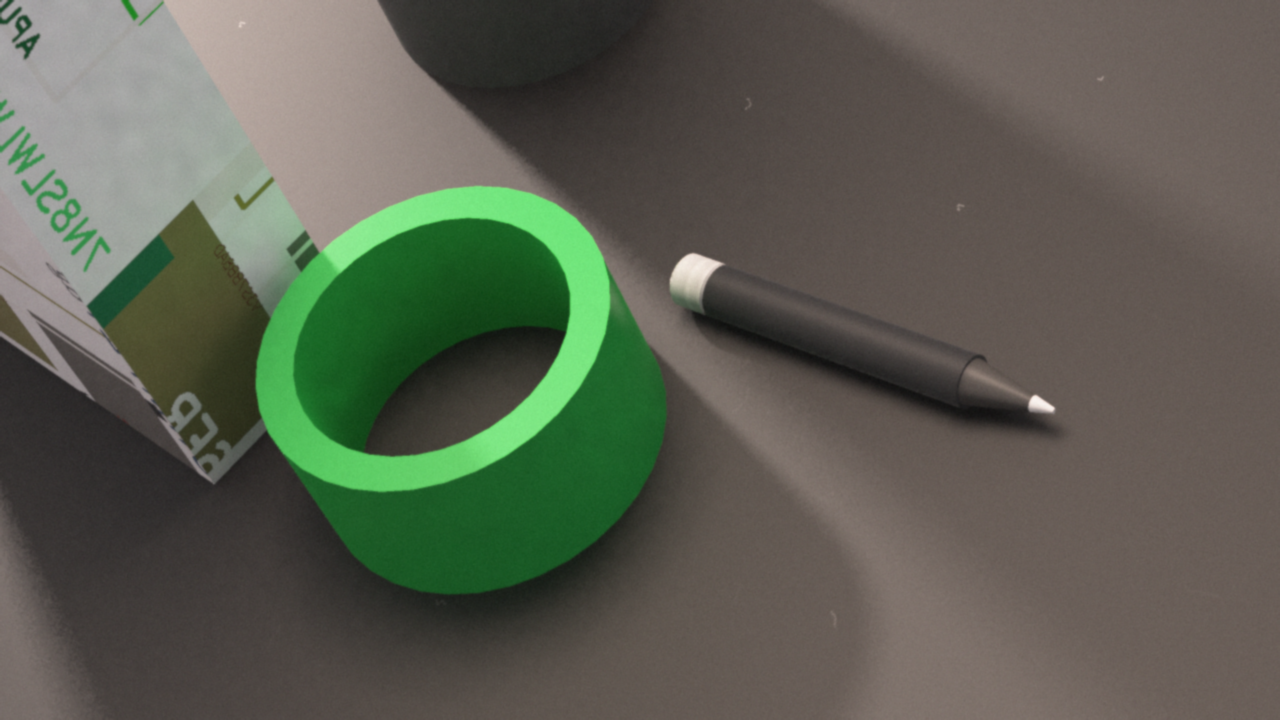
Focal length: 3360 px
Range to the marker at x=847, y=337?
Answer:
86 cm.
I'd like the distance from the camera to the spot at pixel x=0, y=18.
Answer:
80 cm.
What depth would a depth sensor at the camera report for the spot at pixel x=546, y=13?
Answer:
95 cm.
What's the camera's distance to the spot at pixel x=182, y=519?
Answer:
92 cm.
How far does the spot at pixel x=498, y=558 lie from the point of view of this shot?
Answer:
86 cm.
Check whether the distance from the camera to the spot at pixel x=511, y=313 is below 200 cm.
Answer:
Yes.
Report the point-to-point distance between the marker at x=847, y=337 and the spot at pixel x=546, y=13.
Answer:
15 cm.
Which one is farther, camera-wise: the spot at pixel x=0, y=328 or the spot at pixel x=14, y=75?
Answer:
The spot at pixel x=0, y=328.
